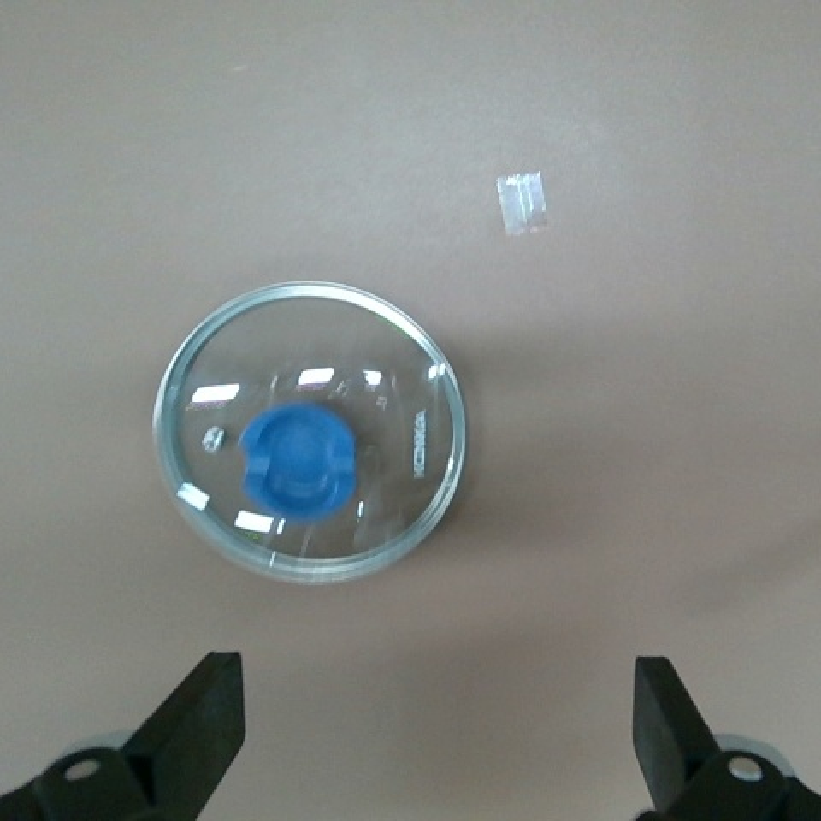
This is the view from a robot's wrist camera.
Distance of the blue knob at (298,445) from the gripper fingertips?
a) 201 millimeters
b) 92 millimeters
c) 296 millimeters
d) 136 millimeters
a
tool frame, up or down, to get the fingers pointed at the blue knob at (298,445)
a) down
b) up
b
